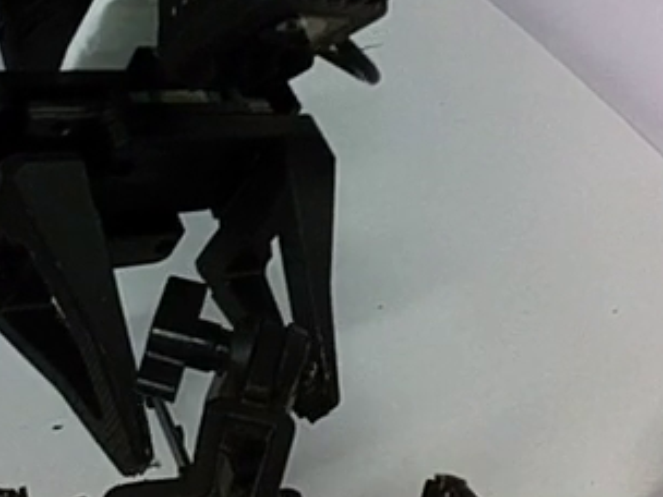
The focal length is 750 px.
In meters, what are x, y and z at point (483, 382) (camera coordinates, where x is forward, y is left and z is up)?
(0.417, -0.086, -0.076)

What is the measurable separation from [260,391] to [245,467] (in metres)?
0.019

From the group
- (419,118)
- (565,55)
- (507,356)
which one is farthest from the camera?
(565,55)

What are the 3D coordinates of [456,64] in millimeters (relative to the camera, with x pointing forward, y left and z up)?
(633, -111, 157)

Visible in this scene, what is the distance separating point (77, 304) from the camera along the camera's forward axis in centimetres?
16.7

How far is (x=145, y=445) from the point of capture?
0.562 ft

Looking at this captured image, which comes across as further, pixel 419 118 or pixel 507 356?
pixel 419 118

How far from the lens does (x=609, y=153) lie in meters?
0.603

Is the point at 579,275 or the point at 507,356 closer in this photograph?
the point at 507,356

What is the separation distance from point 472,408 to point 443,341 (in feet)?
0.149

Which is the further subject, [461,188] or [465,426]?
[461,188]

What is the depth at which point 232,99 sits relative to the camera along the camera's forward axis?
0.214m

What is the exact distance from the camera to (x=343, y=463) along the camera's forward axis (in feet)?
1.196

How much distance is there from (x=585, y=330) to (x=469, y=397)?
10.5cm

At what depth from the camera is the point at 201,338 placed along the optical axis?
0.183m

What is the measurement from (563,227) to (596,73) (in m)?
0.240

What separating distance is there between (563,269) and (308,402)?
33.0 centimetres

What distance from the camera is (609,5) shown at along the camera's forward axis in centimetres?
64.7

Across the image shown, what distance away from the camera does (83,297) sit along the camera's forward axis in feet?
0.550

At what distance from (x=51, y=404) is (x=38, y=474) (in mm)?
38

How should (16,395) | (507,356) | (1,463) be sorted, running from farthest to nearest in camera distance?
(507,356)
(16,395)
(1,463)

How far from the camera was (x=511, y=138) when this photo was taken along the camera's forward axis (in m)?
0.579

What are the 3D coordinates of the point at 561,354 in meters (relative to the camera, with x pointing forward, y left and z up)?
(0.445, -0.141, -0.066)
